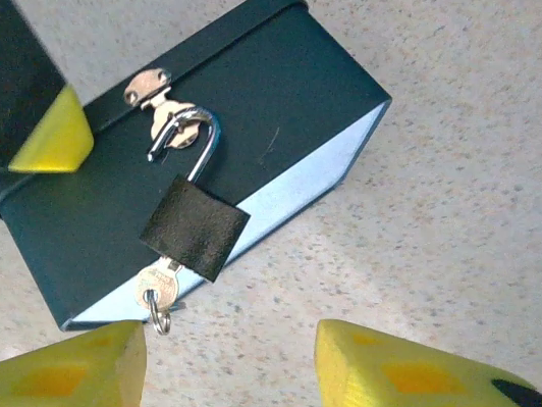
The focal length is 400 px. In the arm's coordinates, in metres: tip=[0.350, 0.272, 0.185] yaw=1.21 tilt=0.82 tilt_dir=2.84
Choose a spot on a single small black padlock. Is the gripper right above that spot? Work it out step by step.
Single small black padlock: pixel (194, 229)
Going straight down, the gripper lands at: (247, 340)
Offset right in the image ~ -0.015 m
Offset up in the image ~ 0.038 m
Image right, in the arm's axes = (cos(yaw), sin(yaw)) = (cos(1.21), sin(1.21)) = (0.353, 0.936)
Image up, in the arm's axes = (-sin(yaw), cos(yaw)) = (-0.936, 0.353)
Move = offset right * image right + offset up * image up = -0.015 * (0.353, 0.936) + 0.038 * (-0.936, 0.353) = (-0.041, -0.001) m
Target = tip + move = (0.350, 0.272) + (-0.041, -0.001) = (0.309, 0.271) m
Distance to move = sqrt((-0.041)**2 + (-0.001)**2) = 0.041 m
Lined up (within 0.02 m)? 0.041 >= 0.02, so no
